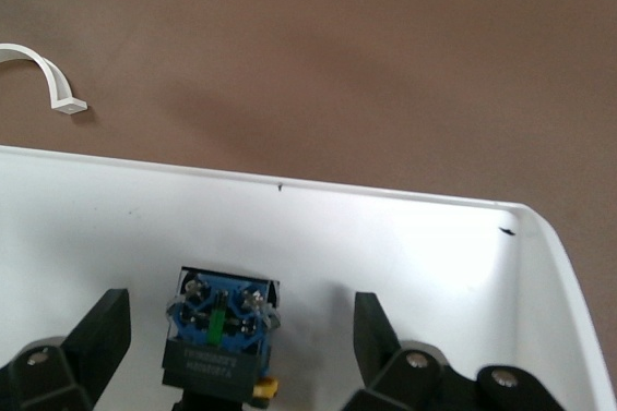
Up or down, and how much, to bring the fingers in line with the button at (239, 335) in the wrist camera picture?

0.1cm down

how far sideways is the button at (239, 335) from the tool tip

0.1cm to the left

